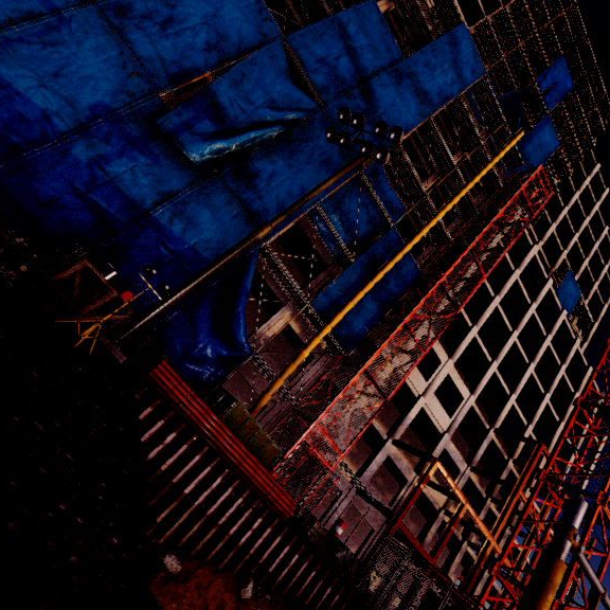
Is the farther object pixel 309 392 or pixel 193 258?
pixel 309 392

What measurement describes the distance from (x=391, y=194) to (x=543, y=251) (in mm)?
34855

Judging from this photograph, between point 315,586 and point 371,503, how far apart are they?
985 cm

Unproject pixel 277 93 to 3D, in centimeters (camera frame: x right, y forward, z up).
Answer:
(-142, 1781, 1110)

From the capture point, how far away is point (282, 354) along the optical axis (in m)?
24.2

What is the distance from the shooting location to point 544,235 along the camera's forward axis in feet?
133

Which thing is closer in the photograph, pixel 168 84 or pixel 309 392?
pixel 168 84

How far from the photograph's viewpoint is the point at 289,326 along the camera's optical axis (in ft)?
67.0

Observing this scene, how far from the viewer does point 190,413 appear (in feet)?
32.7

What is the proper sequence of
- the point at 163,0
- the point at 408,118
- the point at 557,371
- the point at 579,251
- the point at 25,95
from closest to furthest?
the point at 25,95 < the point at 163,0 < the point at 408,118 < the point at 557,371 < the point at 579,251

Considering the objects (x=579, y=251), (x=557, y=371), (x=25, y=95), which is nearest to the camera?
(x=25, y=95)

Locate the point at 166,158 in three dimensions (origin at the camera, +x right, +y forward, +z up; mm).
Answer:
(-6247, 15398, 6634)

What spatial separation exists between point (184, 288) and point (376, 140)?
1702cm

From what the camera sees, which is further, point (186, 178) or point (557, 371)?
point (557, 371)

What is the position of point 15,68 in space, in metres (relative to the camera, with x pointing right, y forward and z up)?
(-10.98, 12.98, 8.97)

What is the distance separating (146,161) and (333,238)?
33.8ft

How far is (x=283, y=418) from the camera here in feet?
63.5

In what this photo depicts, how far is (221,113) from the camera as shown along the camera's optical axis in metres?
16.4

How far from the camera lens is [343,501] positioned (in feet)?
70.0

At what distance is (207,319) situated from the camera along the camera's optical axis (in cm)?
1582

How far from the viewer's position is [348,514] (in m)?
26.4

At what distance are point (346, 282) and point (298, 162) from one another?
715 centimetres

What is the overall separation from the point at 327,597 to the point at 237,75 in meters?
22.5
